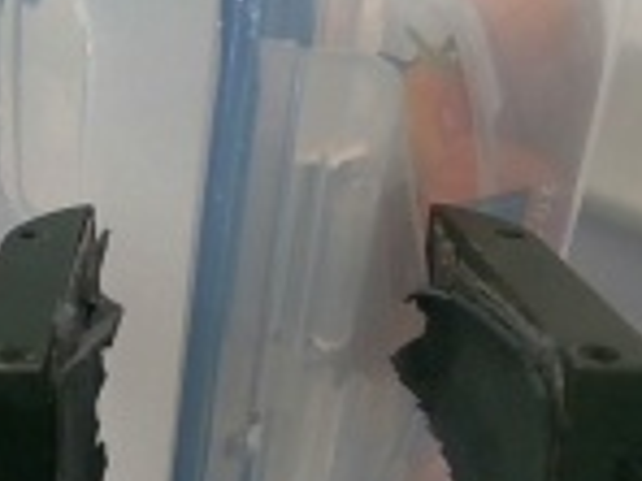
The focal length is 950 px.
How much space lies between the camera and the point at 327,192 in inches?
3.66

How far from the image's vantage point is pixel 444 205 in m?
0.11

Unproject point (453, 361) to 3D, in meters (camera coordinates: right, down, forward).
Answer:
(0.012, 0.012, 0.095)

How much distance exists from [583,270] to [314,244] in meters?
0.23

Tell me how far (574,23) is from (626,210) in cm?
17.9

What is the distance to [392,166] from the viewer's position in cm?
9.9

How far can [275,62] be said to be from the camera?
85 millimetres

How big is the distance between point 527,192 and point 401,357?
0.117ft

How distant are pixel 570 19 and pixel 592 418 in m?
0.07

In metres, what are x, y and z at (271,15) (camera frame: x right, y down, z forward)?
(-0.005, -0.020, 0.084)

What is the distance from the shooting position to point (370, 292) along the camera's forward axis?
0.10 m

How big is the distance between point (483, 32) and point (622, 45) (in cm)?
24.9

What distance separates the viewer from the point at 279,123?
87mm

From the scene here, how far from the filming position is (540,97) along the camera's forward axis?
0.416ft

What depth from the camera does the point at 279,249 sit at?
92mm

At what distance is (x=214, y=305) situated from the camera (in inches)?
3.63

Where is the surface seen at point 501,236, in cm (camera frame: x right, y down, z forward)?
(1.8, 0.0, 9.9)
